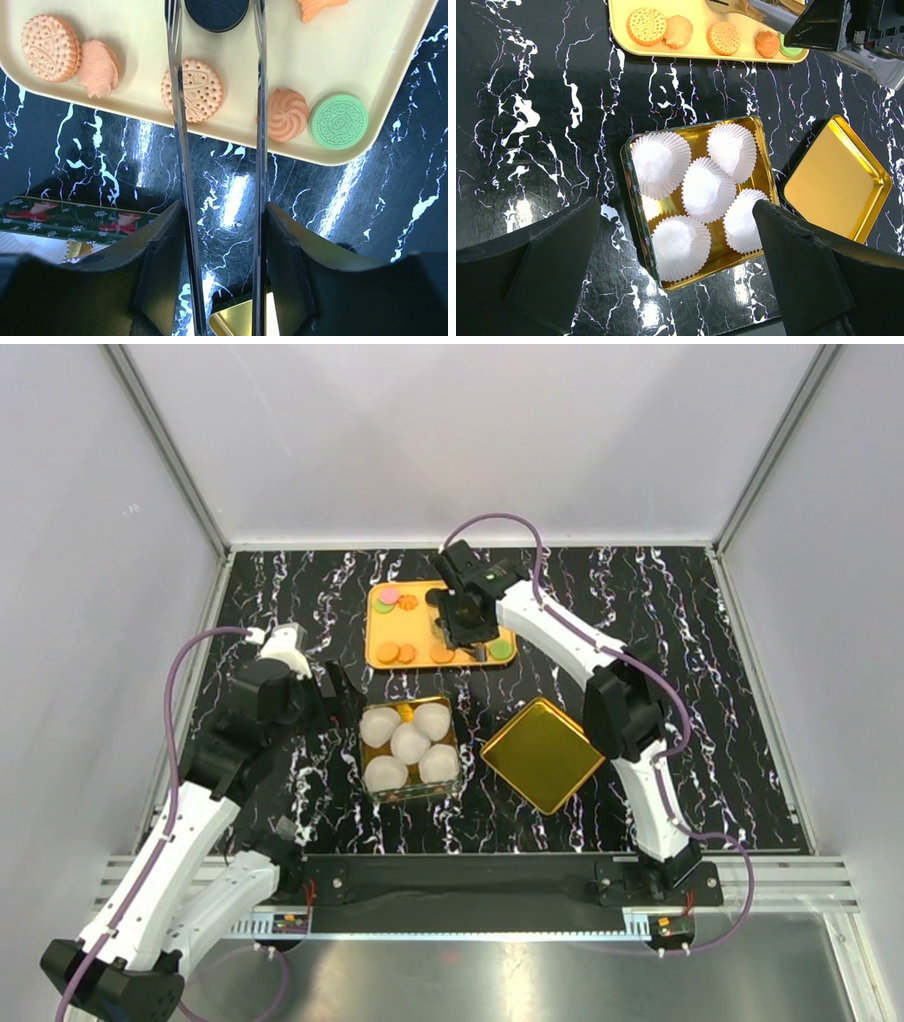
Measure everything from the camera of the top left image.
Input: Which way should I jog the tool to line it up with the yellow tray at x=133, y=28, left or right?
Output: left
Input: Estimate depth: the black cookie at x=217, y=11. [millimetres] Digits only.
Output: 190
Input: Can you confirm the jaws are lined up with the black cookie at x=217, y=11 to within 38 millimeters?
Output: no
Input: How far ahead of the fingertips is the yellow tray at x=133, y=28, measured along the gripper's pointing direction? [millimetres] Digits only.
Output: 134
